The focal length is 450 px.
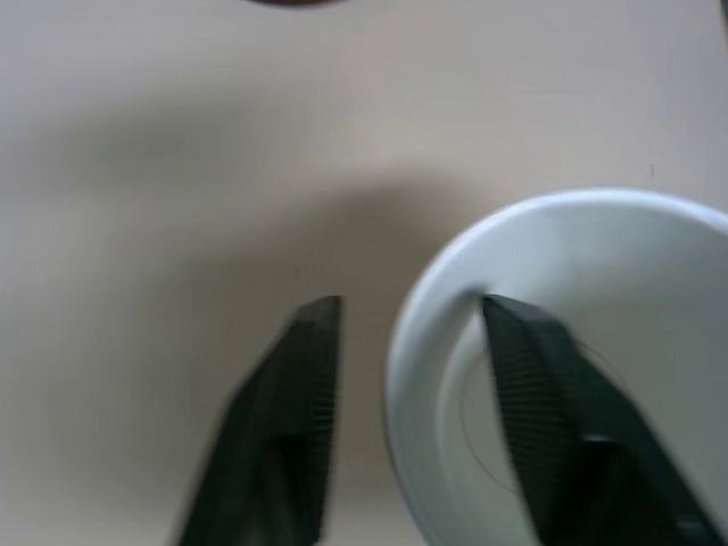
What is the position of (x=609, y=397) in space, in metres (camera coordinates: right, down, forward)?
(0.036, 0.018, 0.065)

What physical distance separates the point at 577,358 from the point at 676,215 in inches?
1.42

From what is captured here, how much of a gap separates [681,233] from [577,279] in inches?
0.96

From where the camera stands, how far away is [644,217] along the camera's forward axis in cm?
8.5

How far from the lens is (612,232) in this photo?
9.0cm

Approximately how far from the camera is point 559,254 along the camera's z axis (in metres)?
0.099

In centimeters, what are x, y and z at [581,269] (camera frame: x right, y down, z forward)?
(4.9, -0.2, 10.0)

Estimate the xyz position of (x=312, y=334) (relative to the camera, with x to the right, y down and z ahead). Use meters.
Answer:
(-0.009, 0.010, 0.079)

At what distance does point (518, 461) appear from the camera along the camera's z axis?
0.269ft

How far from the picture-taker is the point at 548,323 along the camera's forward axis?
7.8 centimetres

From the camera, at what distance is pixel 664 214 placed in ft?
0.273

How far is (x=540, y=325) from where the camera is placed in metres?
0.077

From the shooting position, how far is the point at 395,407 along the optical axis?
0.284ft

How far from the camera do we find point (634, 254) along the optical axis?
0.092 meters

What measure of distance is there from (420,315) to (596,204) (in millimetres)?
41

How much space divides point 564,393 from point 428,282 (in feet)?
0.114
